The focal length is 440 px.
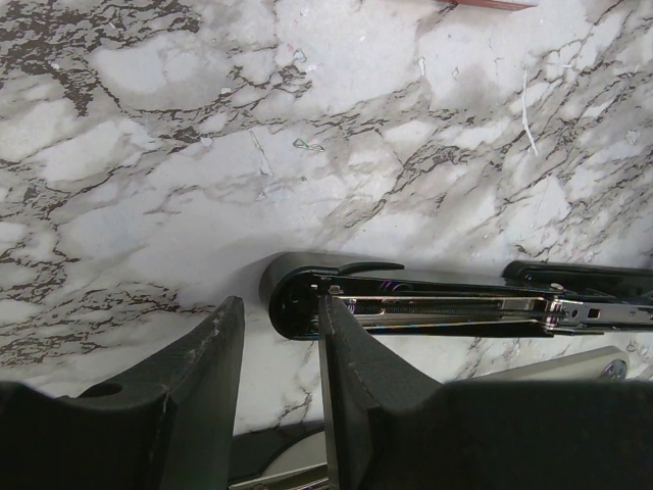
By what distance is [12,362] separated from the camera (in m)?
0.14

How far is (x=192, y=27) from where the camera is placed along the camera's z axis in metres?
0.14

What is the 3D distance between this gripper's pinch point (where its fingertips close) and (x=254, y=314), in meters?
0.03

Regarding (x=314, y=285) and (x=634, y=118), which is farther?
(x=634, y=118)

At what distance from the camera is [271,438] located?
0.630ft

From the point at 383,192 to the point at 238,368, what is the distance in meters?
0.09

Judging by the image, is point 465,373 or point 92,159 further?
point 465,373

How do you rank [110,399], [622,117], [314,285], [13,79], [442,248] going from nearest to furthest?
[110,399], [13,79], [314,285], [442,248], [622,117]

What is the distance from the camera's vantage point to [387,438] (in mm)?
50

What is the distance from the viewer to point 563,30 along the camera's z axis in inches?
8.00

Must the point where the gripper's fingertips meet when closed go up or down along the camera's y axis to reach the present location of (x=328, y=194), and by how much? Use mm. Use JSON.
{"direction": "up", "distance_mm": 40}

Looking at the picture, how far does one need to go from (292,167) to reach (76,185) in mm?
72

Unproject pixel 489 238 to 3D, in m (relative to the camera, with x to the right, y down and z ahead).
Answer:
(0.079, -0.003, 0.219)

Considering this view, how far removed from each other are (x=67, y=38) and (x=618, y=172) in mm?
269

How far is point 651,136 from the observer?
255 millimetres

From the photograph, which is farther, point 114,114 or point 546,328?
point 546,328

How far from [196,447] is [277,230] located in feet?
0.33

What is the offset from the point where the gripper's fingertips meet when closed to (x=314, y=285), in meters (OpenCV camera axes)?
(0.010, -0.006, 0.014)

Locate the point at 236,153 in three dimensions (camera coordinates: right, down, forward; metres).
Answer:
(-0.031, -0.032, 0.152)

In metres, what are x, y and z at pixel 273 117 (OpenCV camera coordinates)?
(-0.019, -0.044, 0.154)

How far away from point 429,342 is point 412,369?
140mm

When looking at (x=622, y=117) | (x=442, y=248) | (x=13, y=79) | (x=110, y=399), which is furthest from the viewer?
(x=622, y=117)

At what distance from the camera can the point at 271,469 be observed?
0.19m

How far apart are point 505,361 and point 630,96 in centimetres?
15.5

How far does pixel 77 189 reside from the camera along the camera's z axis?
0.435ft

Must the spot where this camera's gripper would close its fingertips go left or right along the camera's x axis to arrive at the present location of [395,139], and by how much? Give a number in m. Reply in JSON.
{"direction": "right", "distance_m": 0.042}

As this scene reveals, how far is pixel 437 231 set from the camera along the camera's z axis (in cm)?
20.3
